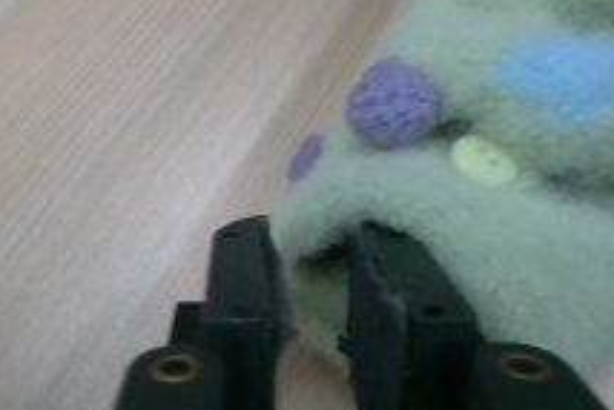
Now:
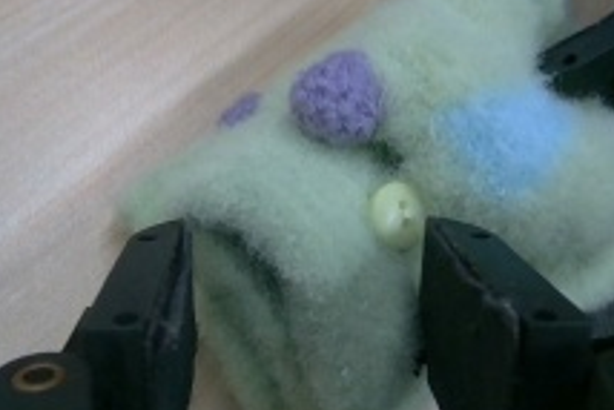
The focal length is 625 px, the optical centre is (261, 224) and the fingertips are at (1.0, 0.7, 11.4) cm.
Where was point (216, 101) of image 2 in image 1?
[275, 155]
